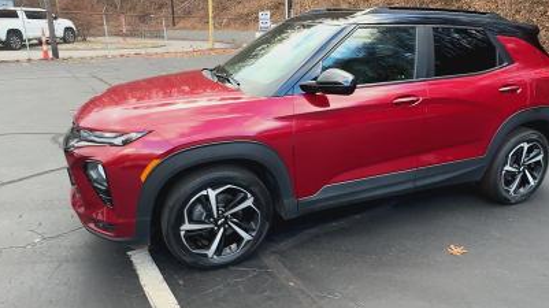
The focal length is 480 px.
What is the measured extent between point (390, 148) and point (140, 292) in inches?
76.5

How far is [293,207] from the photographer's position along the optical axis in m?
3.31

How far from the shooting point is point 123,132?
9.55ft

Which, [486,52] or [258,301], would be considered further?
[486,52]

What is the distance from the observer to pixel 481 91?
379cm

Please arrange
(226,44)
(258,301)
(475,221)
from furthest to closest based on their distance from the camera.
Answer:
(226,44) → (475,221) → (258,301)

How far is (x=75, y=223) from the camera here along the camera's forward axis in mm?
4004

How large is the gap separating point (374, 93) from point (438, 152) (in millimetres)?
798

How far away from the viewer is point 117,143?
2894 mm

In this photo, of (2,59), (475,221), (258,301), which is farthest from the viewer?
(2,59)

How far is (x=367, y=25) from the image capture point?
351 centimetres

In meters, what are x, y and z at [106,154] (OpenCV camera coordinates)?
(-0.98, 0.00, 2.88)

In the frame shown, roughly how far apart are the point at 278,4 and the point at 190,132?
3445 centimetres

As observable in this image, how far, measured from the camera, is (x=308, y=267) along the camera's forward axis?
325cm

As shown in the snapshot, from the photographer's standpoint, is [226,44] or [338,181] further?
[226,44]

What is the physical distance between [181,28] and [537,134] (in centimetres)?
4114

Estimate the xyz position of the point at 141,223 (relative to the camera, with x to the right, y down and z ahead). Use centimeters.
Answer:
(-80, 42, 299)

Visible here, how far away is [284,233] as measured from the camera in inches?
147

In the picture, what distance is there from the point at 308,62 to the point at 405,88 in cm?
76

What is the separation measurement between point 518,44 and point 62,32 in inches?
1197

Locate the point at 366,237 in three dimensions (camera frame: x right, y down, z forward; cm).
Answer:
(69, 63, 363)

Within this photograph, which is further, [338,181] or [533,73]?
[533,73]

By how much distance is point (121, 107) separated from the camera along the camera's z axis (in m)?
3.14
